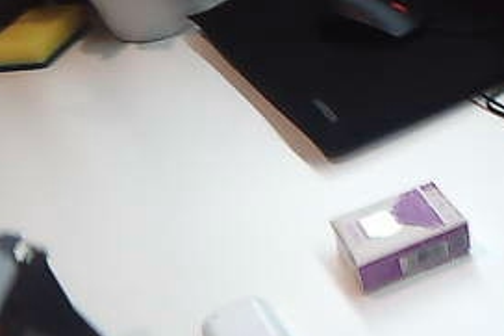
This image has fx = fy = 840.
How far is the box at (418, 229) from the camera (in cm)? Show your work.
Actual span ≈ 7.7 cm
Opposite edges: (344, 258), (460, 213)
Span in the image = √((460 − 344)² + (258 − 213)²) = 124 px
Depth = focal length × actual span / span in the image = 840 × 7.7 / 124 = 52.2 cm
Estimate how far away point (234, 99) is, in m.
0.775
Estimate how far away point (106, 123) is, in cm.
79.2
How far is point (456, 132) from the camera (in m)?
0.648
